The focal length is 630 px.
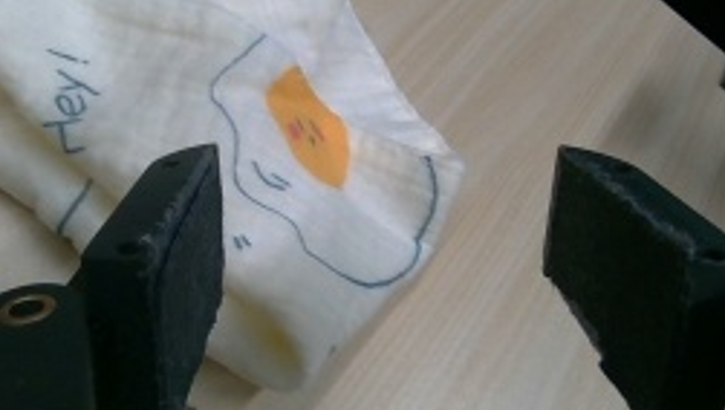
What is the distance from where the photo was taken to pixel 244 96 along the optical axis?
6.29 inches

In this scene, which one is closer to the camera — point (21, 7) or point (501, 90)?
point (21, 7)

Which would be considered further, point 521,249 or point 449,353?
point 521,249

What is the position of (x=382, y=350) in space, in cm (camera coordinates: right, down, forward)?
(0.5, 4.1, 18.1)

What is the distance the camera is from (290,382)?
0.483 feet

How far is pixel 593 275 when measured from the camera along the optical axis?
3.62 inches

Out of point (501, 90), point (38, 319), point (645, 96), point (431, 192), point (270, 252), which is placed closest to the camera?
point (38, 319)

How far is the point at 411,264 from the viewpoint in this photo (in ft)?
0.603

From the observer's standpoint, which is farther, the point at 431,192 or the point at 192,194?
the point at 431,192

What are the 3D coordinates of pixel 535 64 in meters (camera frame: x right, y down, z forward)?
(0.079, -0.065, 0.287)

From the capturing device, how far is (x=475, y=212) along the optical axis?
0.735 ft

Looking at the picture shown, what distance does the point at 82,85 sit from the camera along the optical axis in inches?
5.98

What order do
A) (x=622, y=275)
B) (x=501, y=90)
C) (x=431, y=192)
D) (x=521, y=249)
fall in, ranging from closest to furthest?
1. (x=622, y=275)
2. (x=431, y=192)
3. (x=521, y=249)
4. (x=501, y=90)

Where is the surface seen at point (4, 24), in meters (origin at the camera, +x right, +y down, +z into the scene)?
(-0.088, -0.044, 0.146)

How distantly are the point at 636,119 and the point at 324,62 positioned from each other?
0.535ft

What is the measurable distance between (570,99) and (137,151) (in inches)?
8.14

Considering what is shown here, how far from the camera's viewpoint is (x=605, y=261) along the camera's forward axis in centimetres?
8.9

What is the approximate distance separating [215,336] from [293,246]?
0.027 metres

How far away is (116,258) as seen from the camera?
0.219 feet

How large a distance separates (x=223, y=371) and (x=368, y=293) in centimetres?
4.1

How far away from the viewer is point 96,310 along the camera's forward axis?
6.8 cm

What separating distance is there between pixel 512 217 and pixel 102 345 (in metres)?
0.181

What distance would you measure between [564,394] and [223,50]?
0.145 meters
